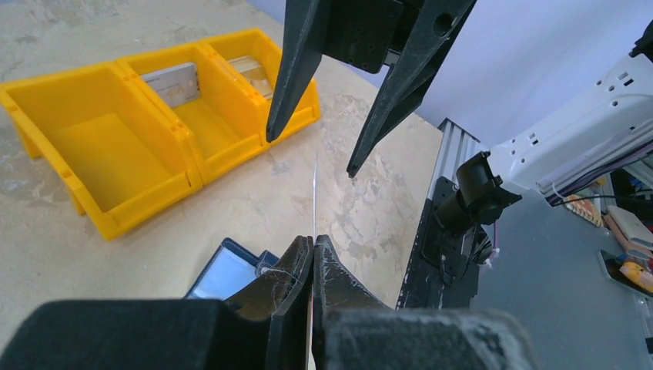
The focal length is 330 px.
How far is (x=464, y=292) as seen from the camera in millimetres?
519

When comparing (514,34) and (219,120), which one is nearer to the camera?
(219,120)

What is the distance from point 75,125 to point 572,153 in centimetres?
61.8

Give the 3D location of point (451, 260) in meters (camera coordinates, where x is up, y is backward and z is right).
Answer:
(-0.118, -0.536, 0.195)

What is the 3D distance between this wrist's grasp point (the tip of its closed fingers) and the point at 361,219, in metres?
0.38

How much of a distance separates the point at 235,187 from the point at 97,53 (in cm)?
29.4

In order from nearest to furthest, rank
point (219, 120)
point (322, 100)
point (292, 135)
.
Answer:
point (219, 120)
point (292, 135)
point (322, 100)

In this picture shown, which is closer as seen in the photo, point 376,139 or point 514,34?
point 376,139

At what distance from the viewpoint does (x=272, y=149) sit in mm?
525

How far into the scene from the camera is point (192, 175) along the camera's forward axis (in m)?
0.40

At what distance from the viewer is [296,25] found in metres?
0.16

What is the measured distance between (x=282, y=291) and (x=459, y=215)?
1.638 feet

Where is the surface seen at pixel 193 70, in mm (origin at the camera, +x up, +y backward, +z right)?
(172, -481, -202)

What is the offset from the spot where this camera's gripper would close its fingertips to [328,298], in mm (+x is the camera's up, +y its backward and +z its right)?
(-1, 70, 7)

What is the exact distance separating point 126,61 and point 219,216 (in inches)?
8.65

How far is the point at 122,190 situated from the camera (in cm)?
39.4

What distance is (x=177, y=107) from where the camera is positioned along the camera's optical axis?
0.49 m

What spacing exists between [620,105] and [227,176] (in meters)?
0.47

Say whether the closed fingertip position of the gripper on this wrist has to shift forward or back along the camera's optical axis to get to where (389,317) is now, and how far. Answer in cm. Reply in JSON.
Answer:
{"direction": "back", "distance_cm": 11.6}

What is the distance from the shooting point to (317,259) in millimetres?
110

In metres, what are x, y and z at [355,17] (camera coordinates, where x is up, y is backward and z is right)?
(0.097, -0.186, 0.014)

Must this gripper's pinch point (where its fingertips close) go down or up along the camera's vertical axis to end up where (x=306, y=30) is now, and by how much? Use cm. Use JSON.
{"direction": "up", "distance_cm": 9.9}

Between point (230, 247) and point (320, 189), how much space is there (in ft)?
0.63

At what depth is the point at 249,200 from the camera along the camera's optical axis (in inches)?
18.06

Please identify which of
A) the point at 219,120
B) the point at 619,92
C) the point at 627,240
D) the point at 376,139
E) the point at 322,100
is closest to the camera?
the point at 376,139

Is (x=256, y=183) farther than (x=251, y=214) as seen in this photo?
Yes

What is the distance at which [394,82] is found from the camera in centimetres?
15.5
